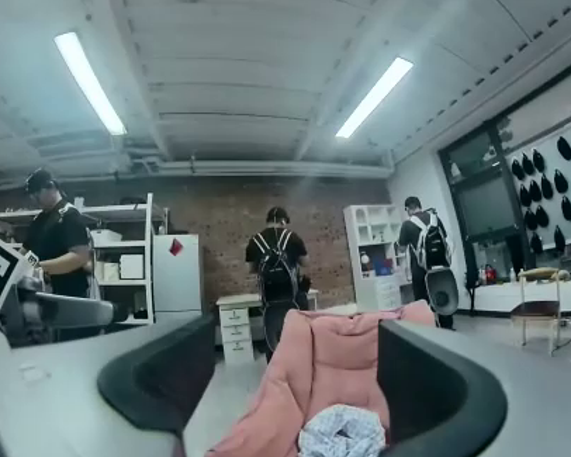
Operator: Locate a chair and estimate the distance from the camera (m).
Robot: (311, 384), 0.76 meters
Operator: Depth-wise, the surface at (265, 258) or the surface at (346, 227): which comes first?
Robot: surface at (265, 258)
Operator: what depth is the surface at (363, 30) at
[m]
Robot: 1.25
